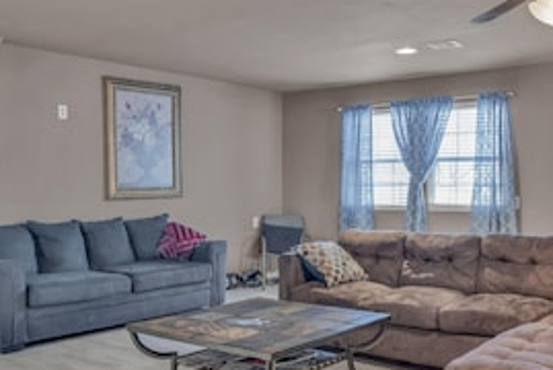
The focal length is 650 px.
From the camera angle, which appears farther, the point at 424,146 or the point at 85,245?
the point at 424,146

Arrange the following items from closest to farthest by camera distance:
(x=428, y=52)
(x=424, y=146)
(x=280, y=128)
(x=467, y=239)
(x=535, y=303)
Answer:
(x=535, y=303)
(x=467, y=239)
(x=428, y=52)
(x=424, y=146)
(x=280, y=128)

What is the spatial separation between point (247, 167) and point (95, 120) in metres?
2.07

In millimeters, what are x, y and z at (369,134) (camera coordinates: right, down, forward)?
(1100, -587, 7565)

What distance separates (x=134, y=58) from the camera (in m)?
6.32

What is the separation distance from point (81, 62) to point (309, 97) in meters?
2.90

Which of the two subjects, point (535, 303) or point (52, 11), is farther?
point (52, 11)

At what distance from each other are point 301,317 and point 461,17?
2487mm

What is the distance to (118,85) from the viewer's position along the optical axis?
657 cm

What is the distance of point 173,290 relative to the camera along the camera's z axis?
228 inches

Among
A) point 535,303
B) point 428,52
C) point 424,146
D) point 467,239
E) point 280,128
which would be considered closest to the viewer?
point 535,303

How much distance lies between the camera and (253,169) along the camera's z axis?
8008 millimetres

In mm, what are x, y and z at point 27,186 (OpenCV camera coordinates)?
(-2140, 12, 5937)

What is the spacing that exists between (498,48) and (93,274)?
154 inches

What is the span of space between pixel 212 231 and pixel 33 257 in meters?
2.31

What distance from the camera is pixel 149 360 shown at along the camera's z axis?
14.6ft

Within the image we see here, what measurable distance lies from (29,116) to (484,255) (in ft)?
13.3

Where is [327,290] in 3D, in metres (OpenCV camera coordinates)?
(0.37, 0.74, 4.52)

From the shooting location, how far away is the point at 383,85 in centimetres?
743

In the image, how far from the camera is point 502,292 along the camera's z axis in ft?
13.8

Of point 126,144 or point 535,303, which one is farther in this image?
point 126,144

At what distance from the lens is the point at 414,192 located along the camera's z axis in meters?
7.11

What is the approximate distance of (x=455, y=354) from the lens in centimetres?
381
